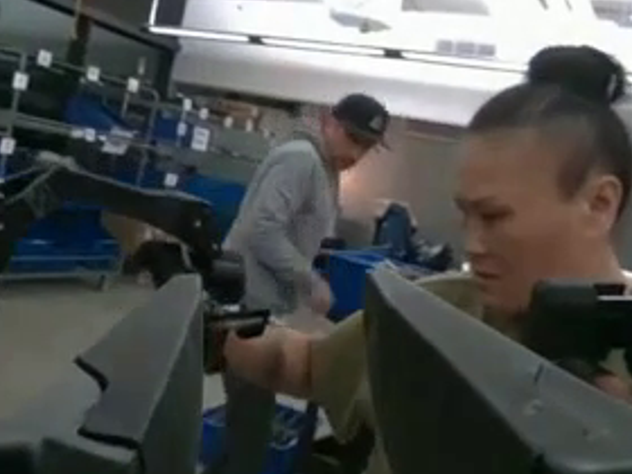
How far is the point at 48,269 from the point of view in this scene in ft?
17.093

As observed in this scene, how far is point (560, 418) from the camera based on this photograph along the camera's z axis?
6.8 centimetres

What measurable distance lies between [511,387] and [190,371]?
0.110ft

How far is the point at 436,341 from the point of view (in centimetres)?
8.3

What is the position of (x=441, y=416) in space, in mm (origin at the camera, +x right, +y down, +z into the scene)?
(13, 19, 81)

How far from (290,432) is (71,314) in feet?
7.173

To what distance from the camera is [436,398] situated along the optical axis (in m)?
0.082

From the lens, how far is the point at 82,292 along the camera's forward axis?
17.394 feet

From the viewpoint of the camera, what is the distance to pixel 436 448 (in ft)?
0.274

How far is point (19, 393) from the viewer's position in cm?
337.6

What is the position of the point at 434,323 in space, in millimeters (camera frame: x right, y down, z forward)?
(13, 10, 89)

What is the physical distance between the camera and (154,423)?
64 millimetres

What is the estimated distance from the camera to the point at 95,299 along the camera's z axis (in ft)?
17.274

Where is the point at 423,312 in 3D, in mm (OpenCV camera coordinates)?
(13, 9, 92)
